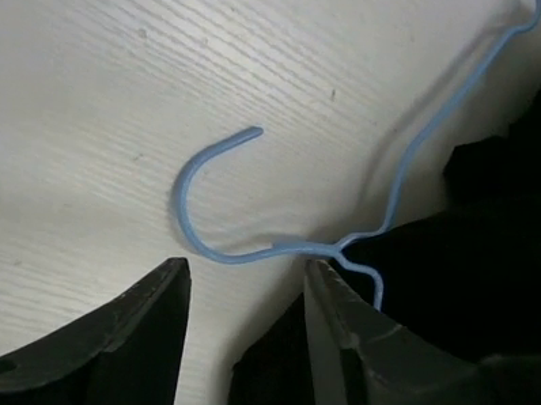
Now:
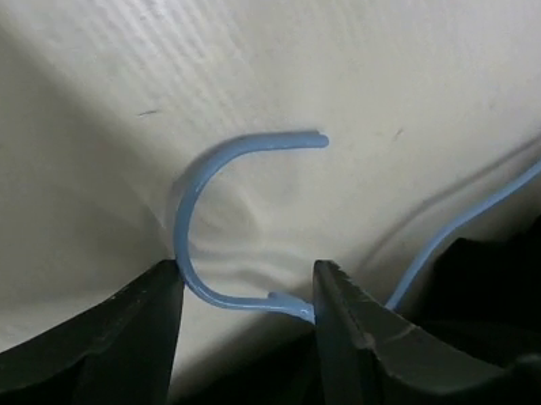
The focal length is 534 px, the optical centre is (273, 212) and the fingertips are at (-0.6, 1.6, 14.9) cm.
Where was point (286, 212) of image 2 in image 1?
[271, 182]
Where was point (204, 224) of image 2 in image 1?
[207, 212]
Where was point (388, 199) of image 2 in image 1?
[353, 142]
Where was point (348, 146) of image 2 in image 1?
[294, 120]
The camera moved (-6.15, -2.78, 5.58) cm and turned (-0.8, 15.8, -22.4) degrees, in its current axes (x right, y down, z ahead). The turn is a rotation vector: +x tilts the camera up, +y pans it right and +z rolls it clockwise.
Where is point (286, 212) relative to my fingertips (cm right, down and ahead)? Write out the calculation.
In image 1: (271, 182)
Lens distortion: small
Without the rotation = (271, 182) rotated by (0.8, -15.8, 22.4) degrees = (137, 146)
Parallax in x = 137 - 286 = -149 px
Pixels from centre = 137 - 273 = -136 px
Depth = (focal length × move right - pixels from centre × move ahead) / parallax = (534 × (-6.15) - (-136) × 5.58) / (-149) = (-3284.1 - (-758.88)) / (-149) = -2525.22 / (-149) = 16.9 cm
Right of the camera = (x - centre x) × depth / focal length = (286 - 273) × 16.9 / 534 = 0.4 cm
Down from the camera = (y - centre y) × depth / focal length = (212 - 212) × 16.9 / 534 = 0.0 cm
From the fingertips = (right, down, depth) - fingertips = (0.4, 0.0, 16.9) - (-0.6, 1.6, 14.9) = (1.0, -1.6, 2.0) cm
If I closed now, would that point be between the fingertips? no
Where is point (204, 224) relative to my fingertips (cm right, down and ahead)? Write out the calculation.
In image 1: (207, 212)
Lens distortion: small
Without the rotation = (207, 212) rotated by (0.8, -15.8, 22.4) degrees = (59, 147)
Parallax in x = 59 - 204 = -145 px
Pixels from centre = 59 - 273 = -214 px
Depth = (focal length × move right - pixels from centre × move ahead) / parallax = (534 × (-6.15) - (-214) × 5.58) / (-145) = (-3284.1 - (-1194.12)) / (-145) = -2089.98 / (-145) = 14.4 cm
Right of the camera = (x - centre x) × depth / focal length = (204 - 273) × 14.4 / 534 = -1.9 cm
Down from the camera = (y - centre y) × depth / focal length = (224 - 212) × 14.4 / 534 = 0.3 cm
From the fingertips = (right, down, depth) - fingertips = (-1.9, 0.3, 14.4) - (-0.6, 1.6, 14.9) = (-1.3, -1.3, -0.5) cm
If I closed now, would that point be between the fingertips? maybe
